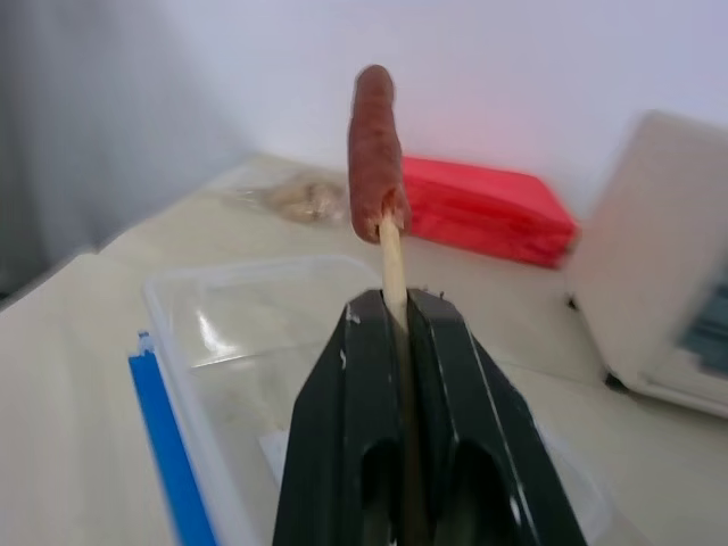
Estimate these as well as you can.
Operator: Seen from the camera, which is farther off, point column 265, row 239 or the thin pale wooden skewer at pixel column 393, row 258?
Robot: Point column 265, row 239.
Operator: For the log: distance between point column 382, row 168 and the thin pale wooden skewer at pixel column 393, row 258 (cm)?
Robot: About 3.5 cm.
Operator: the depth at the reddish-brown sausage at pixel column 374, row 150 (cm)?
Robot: About 13.2 cm.
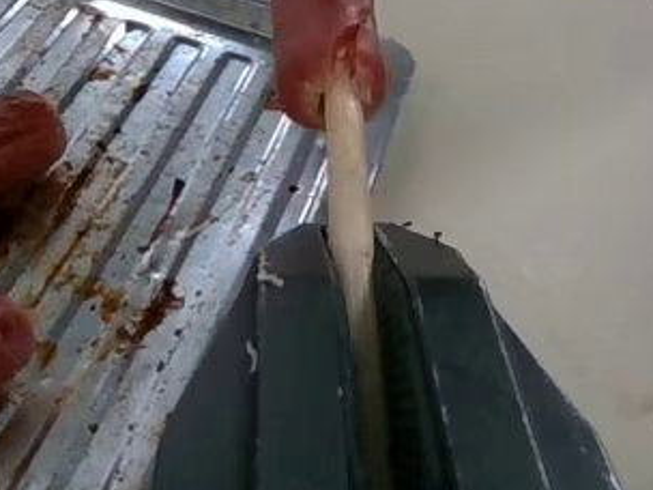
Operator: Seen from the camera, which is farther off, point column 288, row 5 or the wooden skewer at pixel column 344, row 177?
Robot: Point column 288, row 5.
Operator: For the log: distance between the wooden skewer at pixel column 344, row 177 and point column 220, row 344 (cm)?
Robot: About 3.5 cm.
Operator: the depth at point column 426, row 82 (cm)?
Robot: About 20.2 cm.
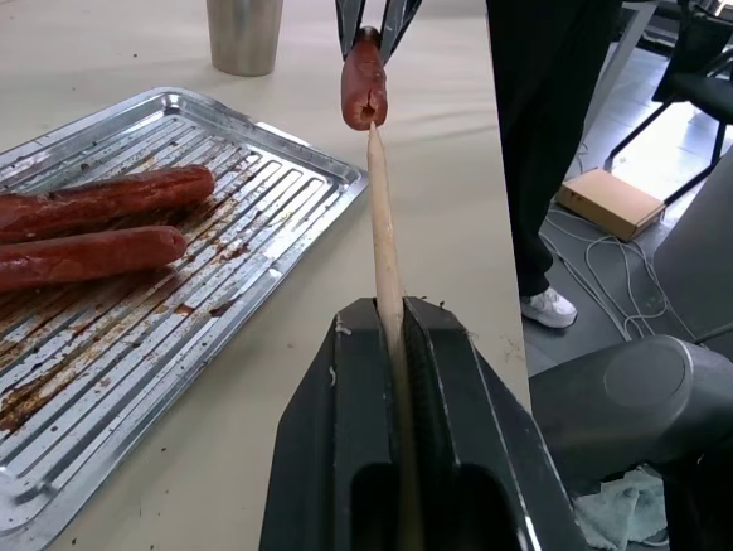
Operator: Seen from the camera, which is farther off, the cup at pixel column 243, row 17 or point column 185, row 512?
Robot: The cup at pixel column 243, row 17.
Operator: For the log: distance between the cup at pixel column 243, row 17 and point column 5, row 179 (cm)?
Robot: About 20.7 cm.
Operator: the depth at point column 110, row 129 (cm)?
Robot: About 25.9 cm.
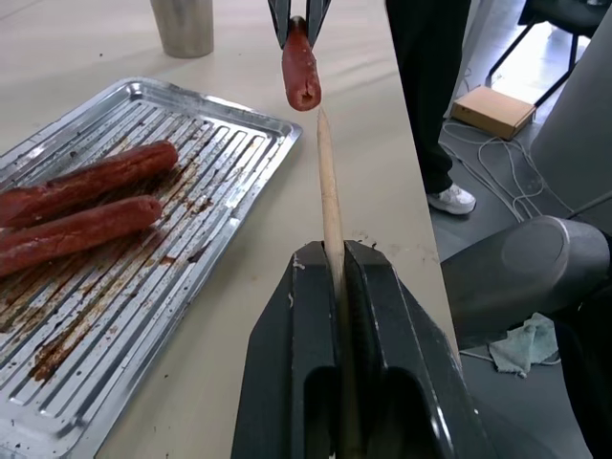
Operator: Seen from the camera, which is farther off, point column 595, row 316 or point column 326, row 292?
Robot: Point column 595, row 316.
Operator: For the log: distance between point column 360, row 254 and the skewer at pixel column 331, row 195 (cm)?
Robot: About 4.2 cm.
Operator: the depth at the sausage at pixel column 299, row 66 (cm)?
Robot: About 14.4 cm.
